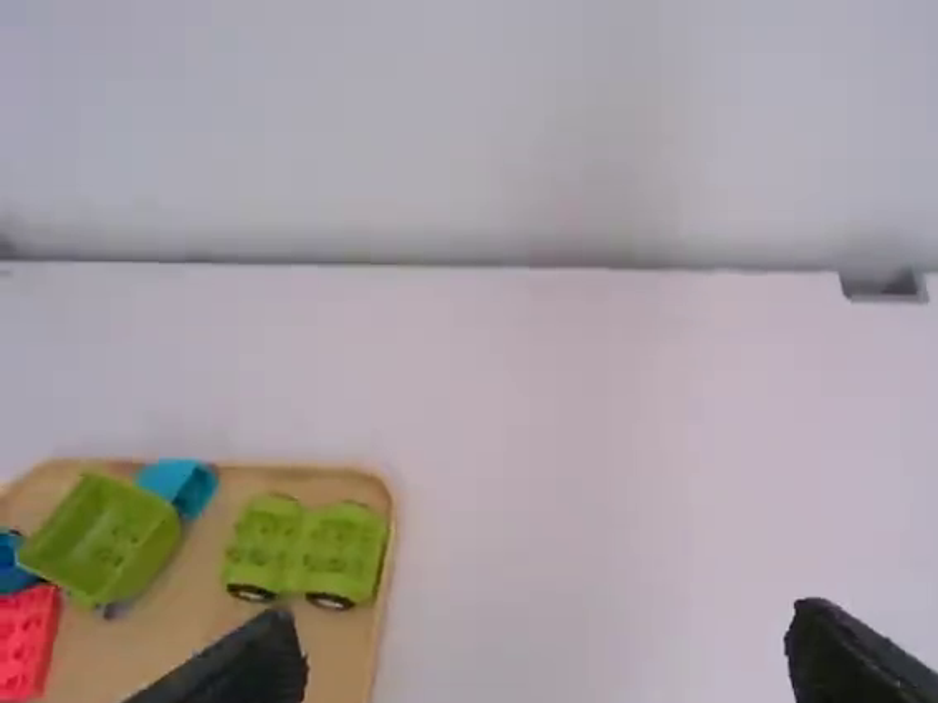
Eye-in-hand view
Operator: How far is the tray at (186, 611) beyond where the jaws currently end, along the gripper axis? Reply in plain English.
Robot: Looking down the gripper's axis, the fingertips are behind the tray at (186, 611) by 22.5 cm.
Operator: Does aligning the hand with the tray at (186, 611) involve moving right?
Robot: nope
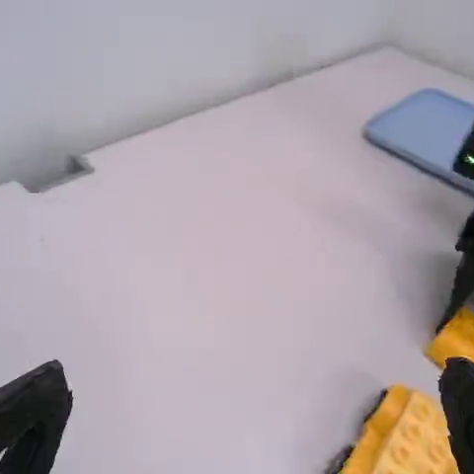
Operator: How far is the light yellow block at (468, 335) beyond where the jaws currently end, along the gripper axis? Reply in plain English.
Robot: Looking down the gripper's axis, the fingertips are behind the light yellow block at (468, 335) by 16.2 cm.
Operator: Does aligning the hand with the light yellow block at (468, 335) involve moving right?
Robot: yep
